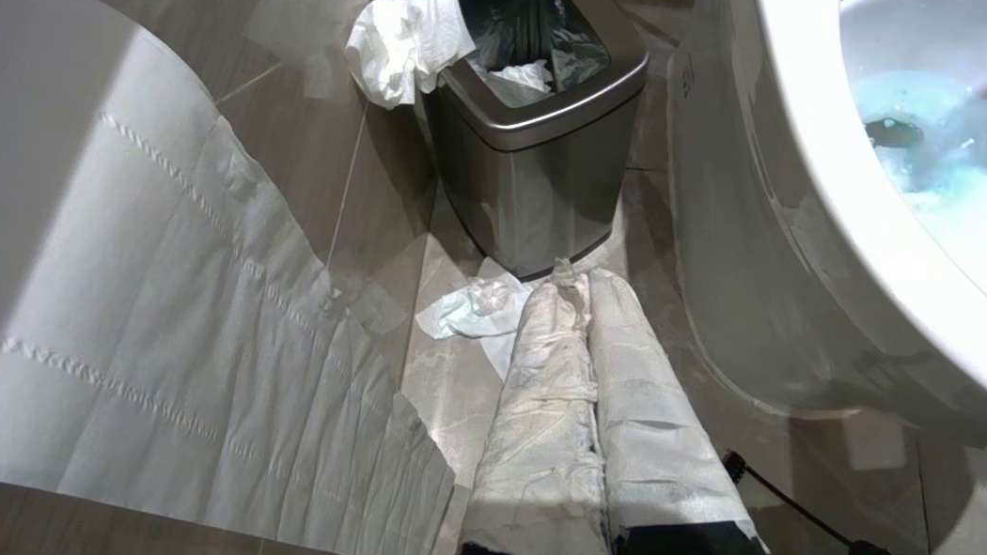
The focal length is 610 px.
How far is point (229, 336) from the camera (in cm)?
18.6
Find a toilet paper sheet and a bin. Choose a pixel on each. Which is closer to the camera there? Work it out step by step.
Toilet paper sheet: at (155, 379), depth ≈ 15.2 cm
Bin: at (531, 146), depth ≈ 55.1 cm
Depths: 15.2 < 55.1
Closer: toilet paper sheet
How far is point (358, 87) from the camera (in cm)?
54.4
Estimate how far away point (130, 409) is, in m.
0.144
